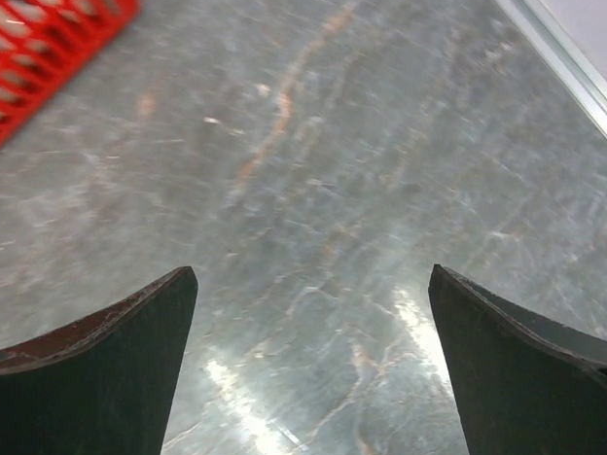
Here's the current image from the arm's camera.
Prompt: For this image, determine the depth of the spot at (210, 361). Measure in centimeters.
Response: 32cm

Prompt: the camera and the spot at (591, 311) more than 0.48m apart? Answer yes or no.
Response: no

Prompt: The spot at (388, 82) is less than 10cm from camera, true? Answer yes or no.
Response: no

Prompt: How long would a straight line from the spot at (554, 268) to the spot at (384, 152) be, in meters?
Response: 0.15m

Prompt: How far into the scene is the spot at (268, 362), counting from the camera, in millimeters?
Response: 314mm

